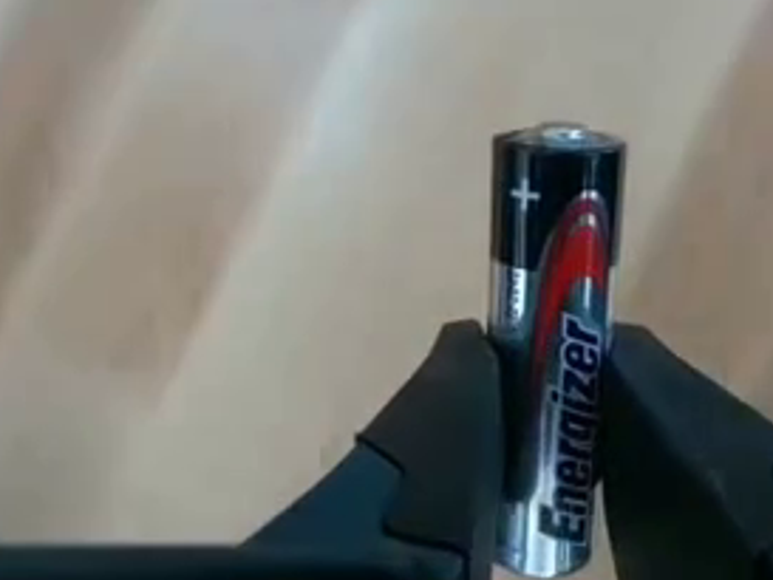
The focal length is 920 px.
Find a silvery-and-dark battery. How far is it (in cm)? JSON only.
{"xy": [559, 162], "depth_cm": 9.0}
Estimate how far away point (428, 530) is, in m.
0.062
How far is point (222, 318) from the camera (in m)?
0.222
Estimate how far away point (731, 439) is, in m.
0.076
